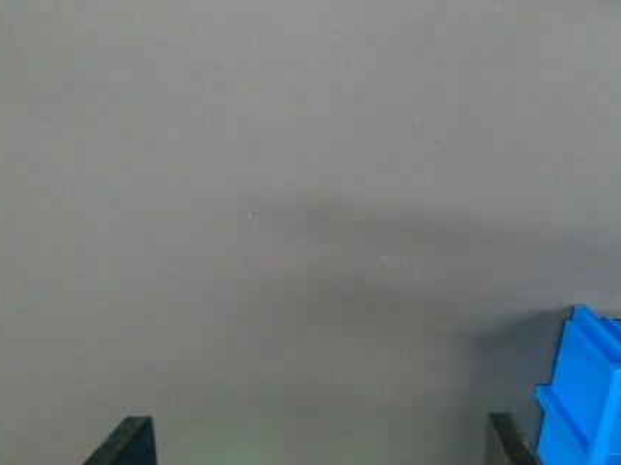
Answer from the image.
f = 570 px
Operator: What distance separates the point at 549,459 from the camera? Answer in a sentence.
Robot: It's about 69.3 centimeters away.
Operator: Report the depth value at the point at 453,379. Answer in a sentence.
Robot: It's 70.1 centimeters away.
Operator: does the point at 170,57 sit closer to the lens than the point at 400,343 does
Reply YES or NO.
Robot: YES
